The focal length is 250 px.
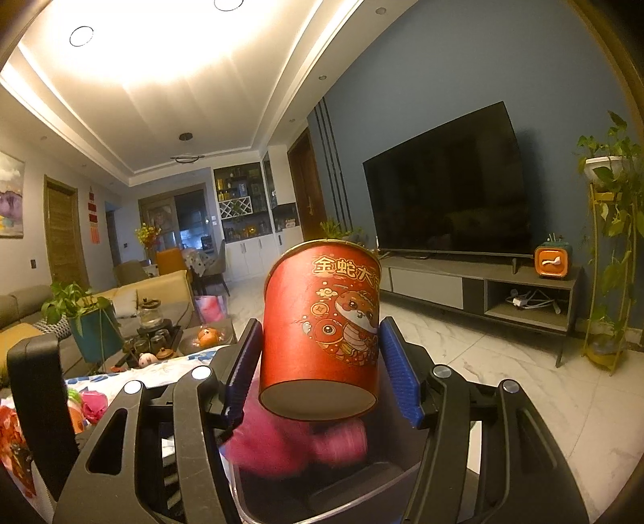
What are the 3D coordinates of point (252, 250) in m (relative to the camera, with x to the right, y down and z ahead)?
(-1.376, -0.273, 4.782)

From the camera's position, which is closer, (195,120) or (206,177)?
(195,120)

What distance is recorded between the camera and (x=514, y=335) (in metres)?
1.015

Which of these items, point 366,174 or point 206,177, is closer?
point 366,174

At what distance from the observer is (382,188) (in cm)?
196.6

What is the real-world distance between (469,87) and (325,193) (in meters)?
2.407

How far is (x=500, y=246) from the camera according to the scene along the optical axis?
1.111 metres

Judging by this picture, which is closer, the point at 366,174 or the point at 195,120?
the point at 366,174

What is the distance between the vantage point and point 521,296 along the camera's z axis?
3.179 ft

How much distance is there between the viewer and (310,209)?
3.974m

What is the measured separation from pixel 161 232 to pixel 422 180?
184.51 inches

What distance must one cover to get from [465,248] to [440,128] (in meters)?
0.768

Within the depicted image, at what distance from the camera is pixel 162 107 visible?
2119 millimetres

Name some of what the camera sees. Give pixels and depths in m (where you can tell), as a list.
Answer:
- bin (362,479)
- plant stand (606,198)
- TV (447,201): 1.405 m
- red paper cup (322,334): 0.096 m

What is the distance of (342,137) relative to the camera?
2541 millimetres

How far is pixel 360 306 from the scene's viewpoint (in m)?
0.108

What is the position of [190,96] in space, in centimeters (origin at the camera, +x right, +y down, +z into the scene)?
(-155.9, -199.3, 214.8)

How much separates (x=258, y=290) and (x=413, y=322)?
2.598 m
